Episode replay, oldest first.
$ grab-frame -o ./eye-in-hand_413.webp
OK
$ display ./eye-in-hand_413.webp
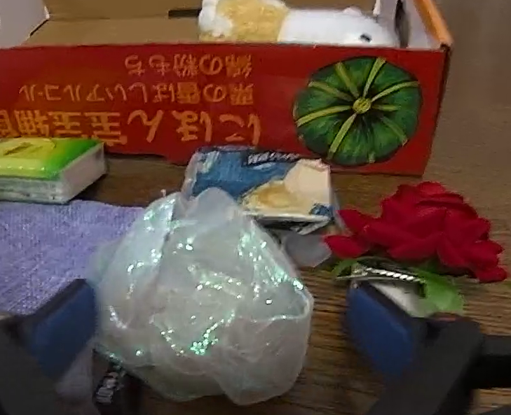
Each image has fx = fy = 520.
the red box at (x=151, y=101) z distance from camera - 244 millimeters.
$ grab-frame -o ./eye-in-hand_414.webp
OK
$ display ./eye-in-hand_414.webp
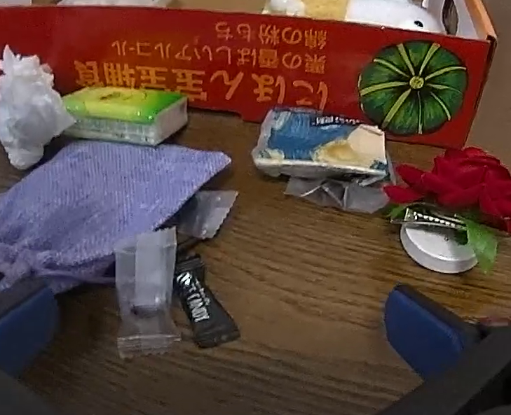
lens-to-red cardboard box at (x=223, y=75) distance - 286 millimeters.
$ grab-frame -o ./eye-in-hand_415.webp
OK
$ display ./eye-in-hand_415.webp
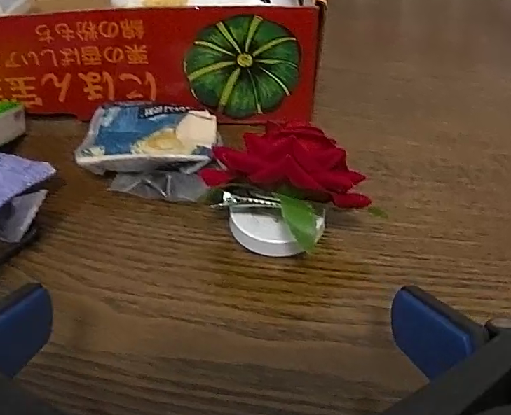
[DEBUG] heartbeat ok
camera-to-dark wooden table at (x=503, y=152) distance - 274 millimeters.
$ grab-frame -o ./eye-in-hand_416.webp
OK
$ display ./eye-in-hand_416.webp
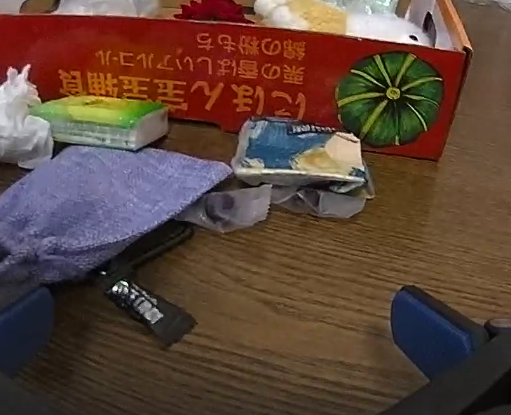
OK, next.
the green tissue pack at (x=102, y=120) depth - 264 millimeters.
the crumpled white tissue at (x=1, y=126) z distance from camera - 256 millimeters.
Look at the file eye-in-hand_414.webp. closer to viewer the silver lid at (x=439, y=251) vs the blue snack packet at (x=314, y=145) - The silver lid.
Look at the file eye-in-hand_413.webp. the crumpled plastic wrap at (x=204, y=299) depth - 129 millimeters.
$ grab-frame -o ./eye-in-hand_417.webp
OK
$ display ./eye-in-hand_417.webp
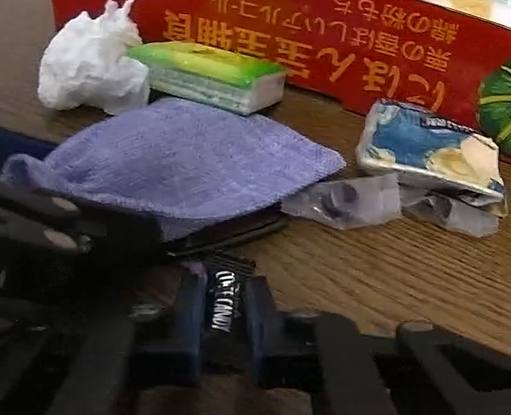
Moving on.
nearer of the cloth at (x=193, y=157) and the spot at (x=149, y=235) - The spot at (x=149, y=235).
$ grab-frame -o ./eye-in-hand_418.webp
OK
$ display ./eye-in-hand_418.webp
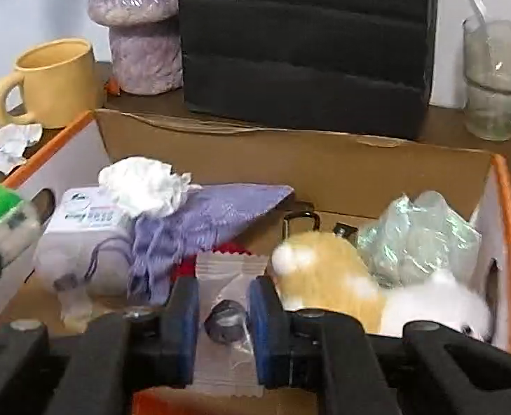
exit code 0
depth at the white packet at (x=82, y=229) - 342 millimeters.
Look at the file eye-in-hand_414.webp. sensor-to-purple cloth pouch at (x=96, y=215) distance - 215 millimeters.
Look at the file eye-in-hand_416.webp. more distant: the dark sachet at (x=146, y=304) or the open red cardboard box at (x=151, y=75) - The open red cardboard box.
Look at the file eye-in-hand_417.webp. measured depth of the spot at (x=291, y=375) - 95 millimeters.
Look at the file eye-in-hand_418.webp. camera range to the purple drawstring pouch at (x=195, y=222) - 332 millimeters.
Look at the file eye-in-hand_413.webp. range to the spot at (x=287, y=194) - 223 millimeters.
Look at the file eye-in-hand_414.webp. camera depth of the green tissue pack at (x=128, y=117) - 259 millimeters.
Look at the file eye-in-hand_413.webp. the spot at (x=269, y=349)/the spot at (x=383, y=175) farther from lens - The spot at (x=383, y=175).
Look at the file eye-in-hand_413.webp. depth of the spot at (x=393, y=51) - 213 millimeters.
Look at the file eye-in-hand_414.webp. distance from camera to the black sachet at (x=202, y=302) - 209 millimeters.
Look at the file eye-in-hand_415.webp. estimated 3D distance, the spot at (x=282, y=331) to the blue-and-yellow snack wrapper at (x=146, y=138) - 115 millimeters.
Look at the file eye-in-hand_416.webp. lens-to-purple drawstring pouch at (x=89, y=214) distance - 222 millimeters.
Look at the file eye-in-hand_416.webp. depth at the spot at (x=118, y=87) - 303 millimeters.
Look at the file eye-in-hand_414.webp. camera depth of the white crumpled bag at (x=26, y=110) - 244 millimeters.
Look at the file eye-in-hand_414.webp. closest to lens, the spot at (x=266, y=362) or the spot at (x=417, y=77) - The spot at (x=266, y=362).
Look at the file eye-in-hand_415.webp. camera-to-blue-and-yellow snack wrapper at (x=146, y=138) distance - 245 millimeters.
